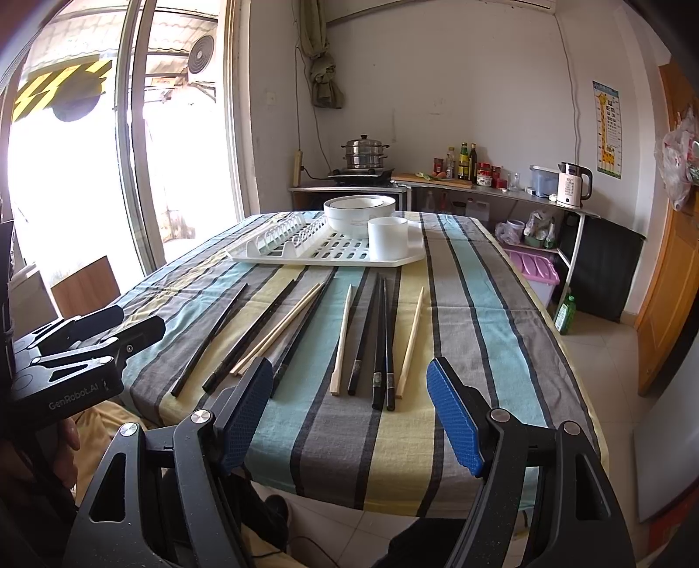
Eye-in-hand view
Compare the depth of the point at (283, 316) and the point at (340, 75); which is closer to the camera?
A: the point at (283, 316)
B: the point at (340, 75)

A: the point at (283, 316)

am i right that the point at (257, 95) is further from camera than the point at (449, 122)
A: No
B: Yes

A: No

The point at (218, 111) is it farther from camera than the point at (163, 226)?
A: No
B: Yes

A: No

